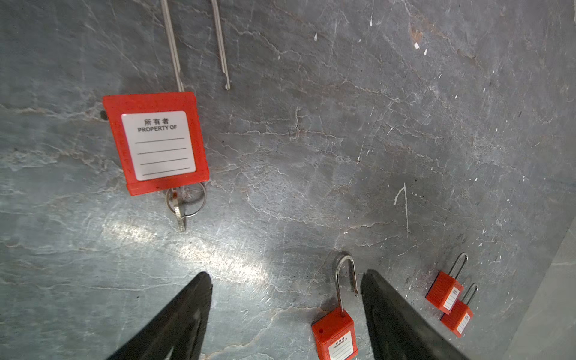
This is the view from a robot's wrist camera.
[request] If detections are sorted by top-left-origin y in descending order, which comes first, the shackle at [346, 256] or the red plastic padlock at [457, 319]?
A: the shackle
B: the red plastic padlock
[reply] B
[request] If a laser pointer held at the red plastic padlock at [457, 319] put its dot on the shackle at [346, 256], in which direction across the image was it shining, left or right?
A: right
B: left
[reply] B
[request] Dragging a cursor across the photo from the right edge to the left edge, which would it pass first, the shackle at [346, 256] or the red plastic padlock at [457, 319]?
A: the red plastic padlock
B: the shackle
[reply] A
